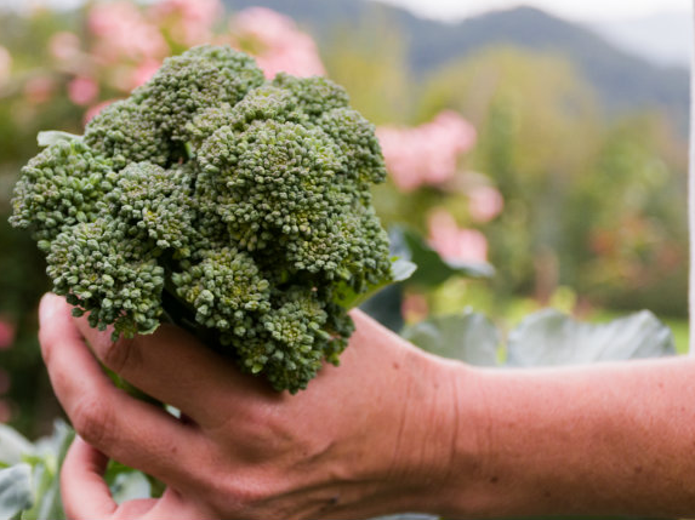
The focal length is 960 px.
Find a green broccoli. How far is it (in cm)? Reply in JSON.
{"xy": [217, 213], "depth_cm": 35.6}
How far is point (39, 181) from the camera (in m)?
0.353
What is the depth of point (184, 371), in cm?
36.7
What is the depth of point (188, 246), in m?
0.357
